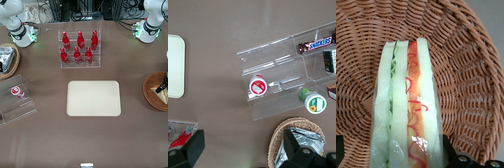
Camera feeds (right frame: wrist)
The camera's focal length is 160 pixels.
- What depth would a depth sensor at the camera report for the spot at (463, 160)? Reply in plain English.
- From the viewpoint of this photo, the spot at (463, 160) is 4.2 in away.
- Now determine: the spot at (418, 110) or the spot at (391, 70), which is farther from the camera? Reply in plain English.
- In this photo, of the spot at (418, 110) and the spot at (391, 70), the more distant one is the spot at (391, 70).
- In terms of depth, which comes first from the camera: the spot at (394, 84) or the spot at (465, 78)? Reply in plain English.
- In this photo, of the spot at (394, 84) and the spot at (465, 78), the one closer to the camera is the spot at (394, 84).
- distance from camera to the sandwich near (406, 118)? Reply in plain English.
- The estimated depth of the sandwich near (406, 118) from the camera is 4.9 in.
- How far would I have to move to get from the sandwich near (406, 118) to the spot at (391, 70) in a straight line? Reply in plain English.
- The actual distance between the sandwich near (406, 118) and the spot at (391, 70) is close to 2.1 in.
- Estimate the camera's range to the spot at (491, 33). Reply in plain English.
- In camera coordinates, the spot at (491, 33) has a depth of 9.3 in.
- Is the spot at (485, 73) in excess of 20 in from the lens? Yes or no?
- No
